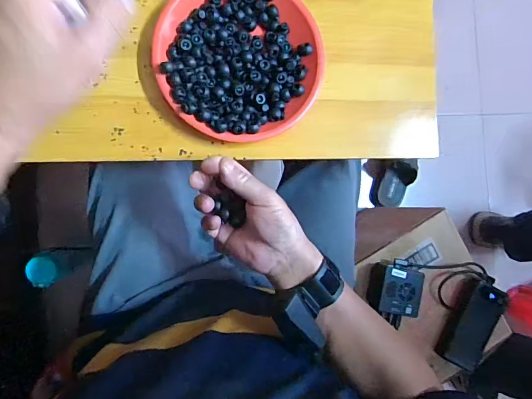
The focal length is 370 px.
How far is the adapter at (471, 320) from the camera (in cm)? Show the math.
Opposite edges: (491, 284), (452, 364)
Actual span ≈ 16.6 cm
Span in the image = √((491 - 452)² + (364 - 284)²) = 89 px
Distance = focal length · actual span / span in the image = 370 · 16.6 / 89 = 69.0 cm
